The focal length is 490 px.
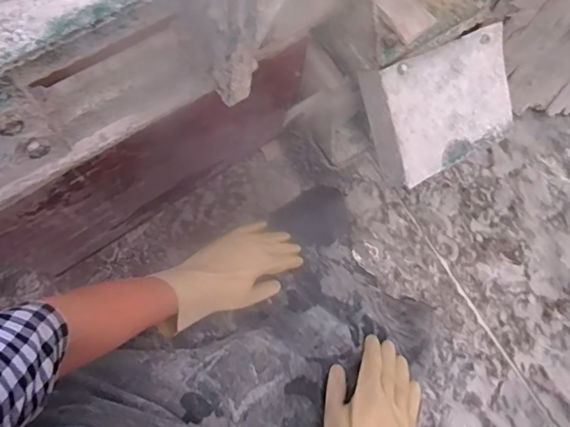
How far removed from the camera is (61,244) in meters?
0.916

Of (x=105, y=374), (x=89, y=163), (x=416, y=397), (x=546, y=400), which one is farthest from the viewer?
(x=546, y=400)

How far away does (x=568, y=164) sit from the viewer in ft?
4.081

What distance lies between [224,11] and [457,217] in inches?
34.85

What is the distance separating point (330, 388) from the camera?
0.608 m

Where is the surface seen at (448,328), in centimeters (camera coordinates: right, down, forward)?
(35.0, 24.1, 113.0)

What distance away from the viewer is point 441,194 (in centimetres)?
121.4

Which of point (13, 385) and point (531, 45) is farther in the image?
point (531, 45)

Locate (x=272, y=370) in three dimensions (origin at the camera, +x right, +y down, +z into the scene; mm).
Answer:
(-15, 171, 575)

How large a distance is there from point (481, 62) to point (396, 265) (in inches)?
18.92

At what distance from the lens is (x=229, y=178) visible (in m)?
1.146

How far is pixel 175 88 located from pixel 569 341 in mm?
1017

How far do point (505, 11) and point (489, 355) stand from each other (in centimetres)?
71.0

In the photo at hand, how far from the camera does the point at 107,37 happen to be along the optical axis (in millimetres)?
474

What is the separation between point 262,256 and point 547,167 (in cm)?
92.8

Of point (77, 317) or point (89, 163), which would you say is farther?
point (89, 163)

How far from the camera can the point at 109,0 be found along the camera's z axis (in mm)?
415

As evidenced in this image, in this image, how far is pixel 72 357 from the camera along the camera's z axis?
401 mm

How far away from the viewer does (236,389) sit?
53.6 cm

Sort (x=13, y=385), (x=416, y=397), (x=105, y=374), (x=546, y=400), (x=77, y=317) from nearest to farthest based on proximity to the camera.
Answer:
(x=13, y=385) → (x=77, y=317) → (x=105, y=374) → (x=416, y=397) → (x=546, y=400)

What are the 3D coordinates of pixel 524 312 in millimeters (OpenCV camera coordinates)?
(521, 209, 1153)

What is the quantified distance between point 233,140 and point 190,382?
591 millimetres

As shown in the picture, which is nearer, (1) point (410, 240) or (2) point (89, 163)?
(2) point (89, 163)
